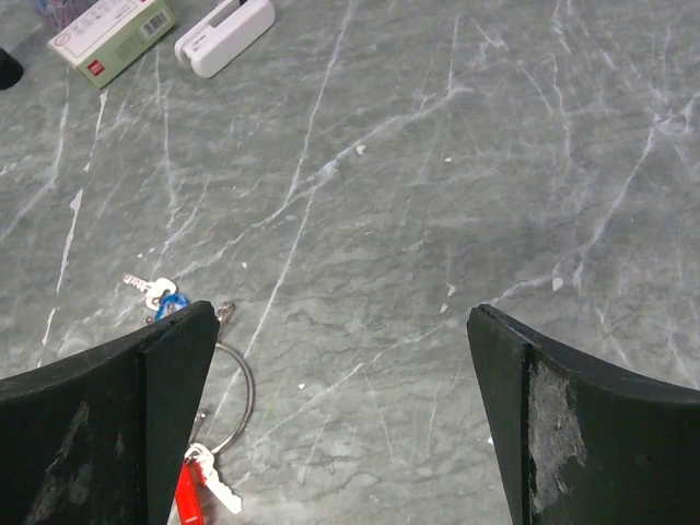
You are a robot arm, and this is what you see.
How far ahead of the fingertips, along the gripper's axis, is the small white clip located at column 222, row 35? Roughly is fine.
34 cm

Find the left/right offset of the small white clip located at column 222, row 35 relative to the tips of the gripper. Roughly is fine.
13 cm left

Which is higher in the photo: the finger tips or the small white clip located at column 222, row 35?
the small white clip located at column 222, row 35

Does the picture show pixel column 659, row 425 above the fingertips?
no

